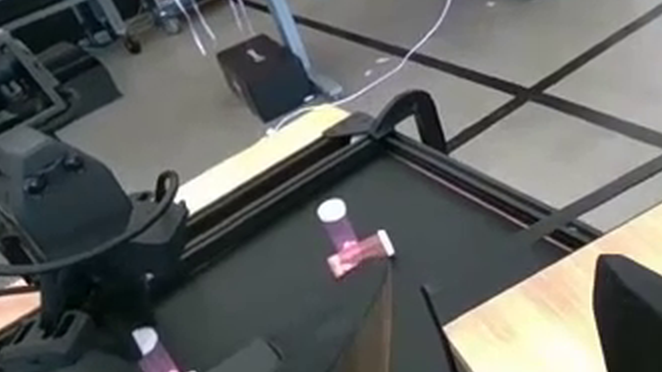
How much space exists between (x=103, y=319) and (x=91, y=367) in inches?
7.26

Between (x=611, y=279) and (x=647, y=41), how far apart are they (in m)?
2.73

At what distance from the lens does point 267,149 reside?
34.94 inches

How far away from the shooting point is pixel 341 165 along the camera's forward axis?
78.4cm

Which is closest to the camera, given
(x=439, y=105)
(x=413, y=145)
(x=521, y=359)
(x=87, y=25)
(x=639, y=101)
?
(x=521, y=359)

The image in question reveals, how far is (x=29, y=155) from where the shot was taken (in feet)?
1.32

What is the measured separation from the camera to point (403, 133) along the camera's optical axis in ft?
2.60

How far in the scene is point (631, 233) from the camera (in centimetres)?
35.7

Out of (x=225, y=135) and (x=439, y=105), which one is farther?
(x=225, y=135)

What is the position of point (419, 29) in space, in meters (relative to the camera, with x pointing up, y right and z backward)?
(0.802, 0.458, -3.261)

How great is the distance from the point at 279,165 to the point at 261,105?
2155 millimetres

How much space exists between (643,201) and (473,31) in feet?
4.97

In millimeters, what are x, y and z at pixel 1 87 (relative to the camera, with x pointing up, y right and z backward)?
(63, -204, -440)

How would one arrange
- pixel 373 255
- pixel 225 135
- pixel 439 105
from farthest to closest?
pixel 225 135 > pixel 439 105 > pixel 373 255

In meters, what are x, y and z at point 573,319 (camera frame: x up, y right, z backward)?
(-0.070, 0.127, -0.326)

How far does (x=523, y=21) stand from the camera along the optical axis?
2.95 m

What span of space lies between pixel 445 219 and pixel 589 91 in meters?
1.89

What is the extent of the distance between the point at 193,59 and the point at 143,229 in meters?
3.57

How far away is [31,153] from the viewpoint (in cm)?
40.2

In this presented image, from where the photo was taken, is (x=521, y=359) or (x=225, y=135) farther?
(x=225, y=135)

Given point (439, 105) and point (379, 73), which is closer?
point (439, 105)

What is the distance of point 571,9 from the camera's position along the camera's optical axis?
2880 millimetres

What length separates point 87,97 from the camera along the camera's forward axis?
12.107 ft
